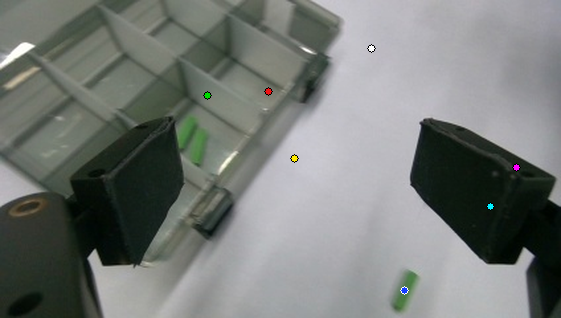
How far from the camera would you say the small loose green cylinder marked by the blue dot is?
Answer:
0.178 meters
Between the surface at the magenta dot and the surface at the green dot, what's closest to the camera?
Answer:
the surface at the magenta dot
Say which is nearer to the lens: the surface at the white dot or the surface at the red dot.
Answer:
the surface at the red dot
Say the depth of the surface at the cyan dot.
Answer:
0.065 meters
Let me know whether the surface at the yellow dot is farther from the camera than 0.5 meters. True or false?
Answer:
false
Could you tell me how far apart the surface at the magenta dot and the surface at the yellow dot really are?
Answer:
0.147 meters
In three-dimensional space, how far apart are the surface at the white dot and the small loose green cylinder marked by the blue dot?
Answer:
0.197 meters
